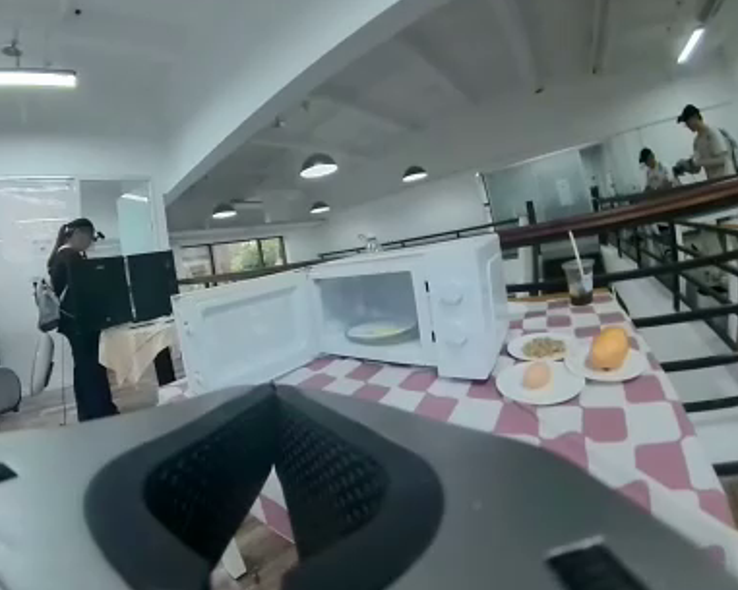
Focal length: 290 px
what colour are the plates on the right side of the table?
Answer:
White
Roughly how far is the spot at pixel column 215, row 449 from the microwave at pixel column 376, row 298 in the actual scene? Use feet. Don't use digits.
Answer:
Three feet.
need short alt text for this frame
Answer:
Open white microwave and plates of food on a checkered tablecloth
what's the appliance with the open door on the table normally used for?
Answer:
It's a microwave, used for heating up food.
